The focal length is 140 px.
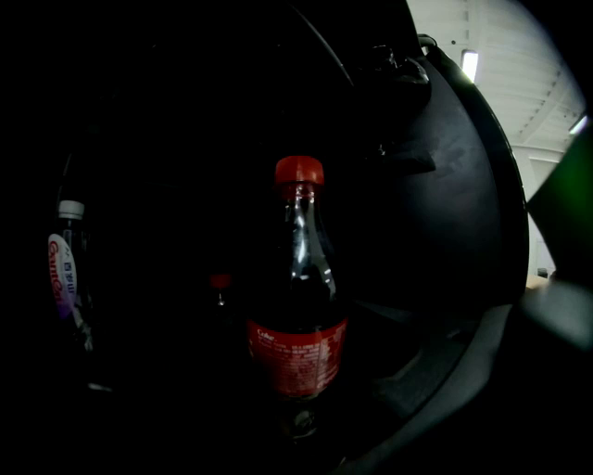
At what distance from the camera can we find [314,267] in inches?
2.93

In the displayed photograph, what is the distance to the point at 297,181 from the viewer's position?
0.084m

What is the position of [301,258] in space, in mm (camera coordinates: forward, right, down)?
(74, 4, 12)

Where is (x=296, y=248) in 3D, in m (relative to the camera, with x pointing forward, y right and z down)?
(0.076, 0.001, 0.007)

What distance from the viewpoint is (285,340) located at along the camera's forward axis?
6.3 cm

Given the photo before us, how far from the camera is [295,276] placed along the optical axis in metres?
0.071

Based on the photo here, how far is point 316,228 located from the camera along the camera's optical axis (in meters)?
0.084

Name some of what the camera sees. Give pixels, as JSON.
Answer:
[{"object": "soda bottle", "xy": [297, 306]}, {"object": "small red cap", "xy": [220, 280]}]

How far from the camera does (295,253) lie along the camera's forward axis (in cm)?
7.5

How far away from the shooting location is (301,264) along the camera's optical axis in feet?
0.240

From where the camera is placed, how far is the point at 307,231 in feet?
0.268
